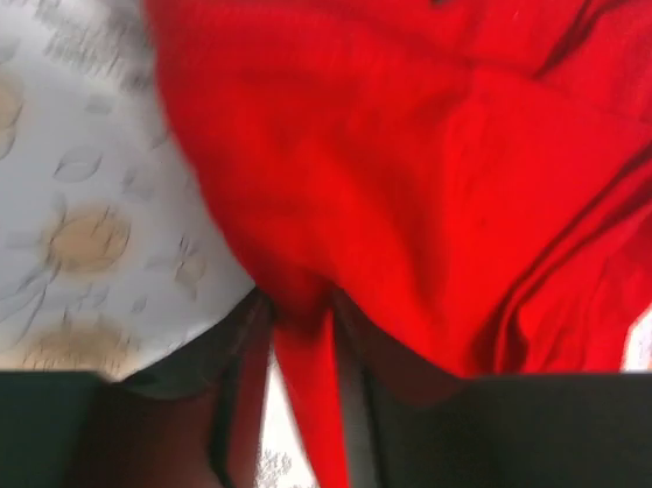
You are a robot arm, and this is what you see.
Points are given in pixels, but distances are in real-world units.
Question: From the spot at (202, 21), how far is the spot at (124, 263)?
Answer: 6.5 cm

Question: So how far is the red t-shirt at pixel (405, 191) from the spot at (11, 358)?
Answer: 12.5 cm

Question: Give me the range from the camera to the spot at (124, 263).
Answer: 12.2 cm

